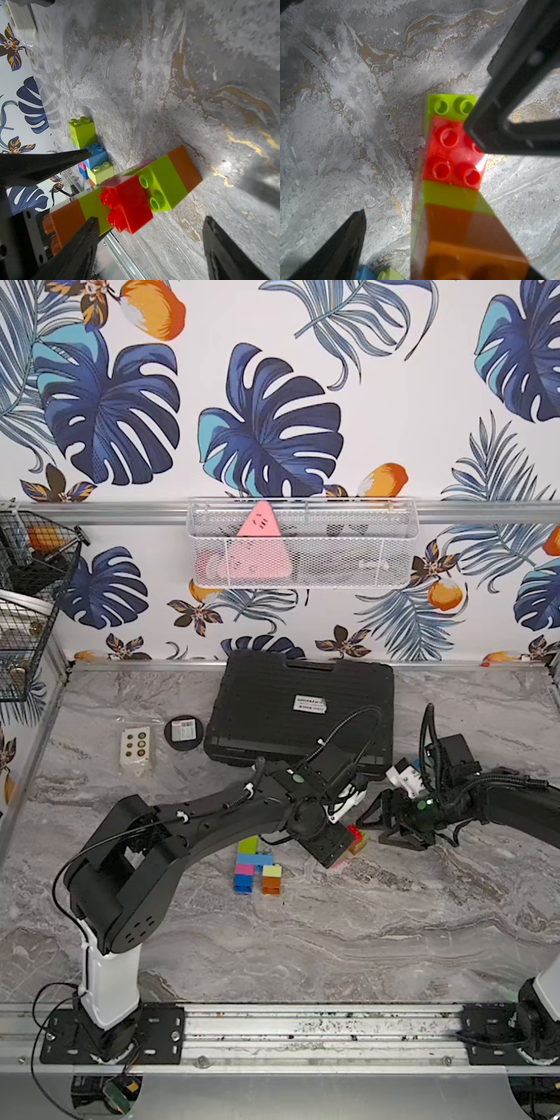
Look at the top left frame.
1. Q: lateral offset of the long bar near (162, 183) from the end effector's fingertips.
0.6 centimeters right
2. For the long bar near (162, 183), give the up-or-down offset from the gripper's boresight in the wrist image.
1.5 centimeters up
3. Give the depth of the long bar near (162, 183) relative to the camera.
10.4 centimeters
